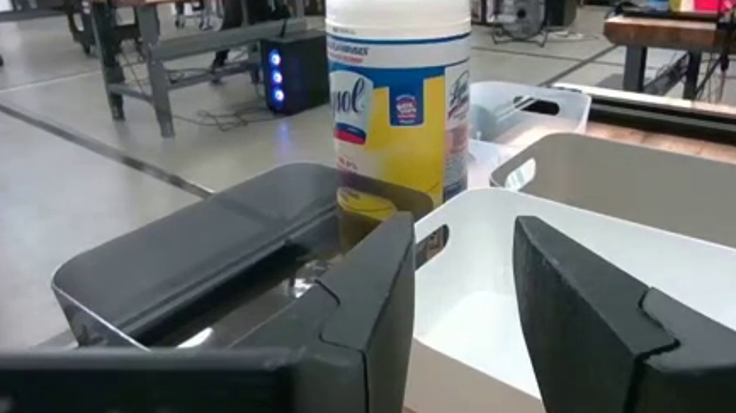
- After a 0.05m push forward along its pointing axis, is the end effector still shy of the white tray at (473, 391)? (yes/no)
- yes
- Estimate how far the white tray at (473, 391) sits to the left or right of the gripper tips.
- right by 0.014m
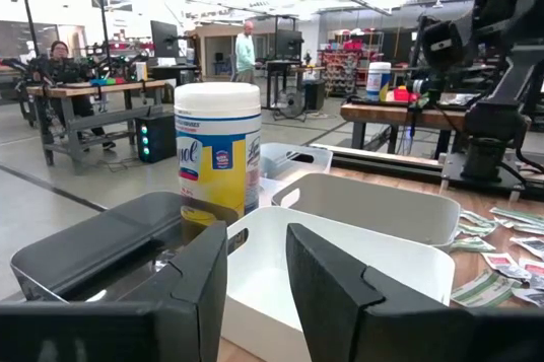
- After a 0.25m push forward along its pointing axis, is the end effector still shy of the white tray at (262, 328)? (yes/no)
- no
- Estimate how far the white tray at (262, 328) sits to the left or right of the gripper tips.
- right by 0.014m
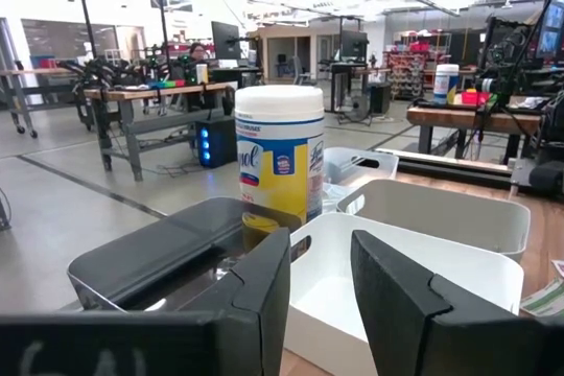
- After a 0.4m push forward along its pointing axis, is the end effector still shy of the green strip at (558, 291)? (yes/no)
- no
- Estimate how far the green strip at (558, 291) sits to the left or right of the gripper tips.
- right by 0.280m
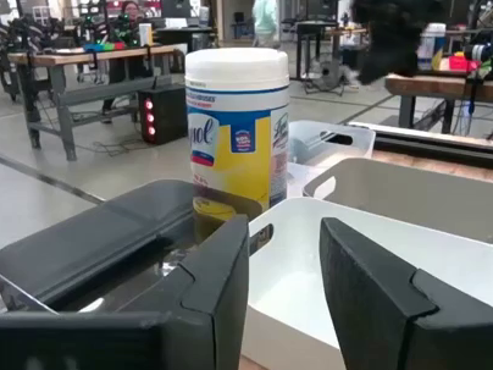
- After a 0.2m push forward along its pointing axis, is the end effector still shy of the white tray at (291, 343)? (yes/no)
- no
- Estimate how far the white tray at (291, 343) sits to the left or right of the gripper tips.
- right by 0.014m
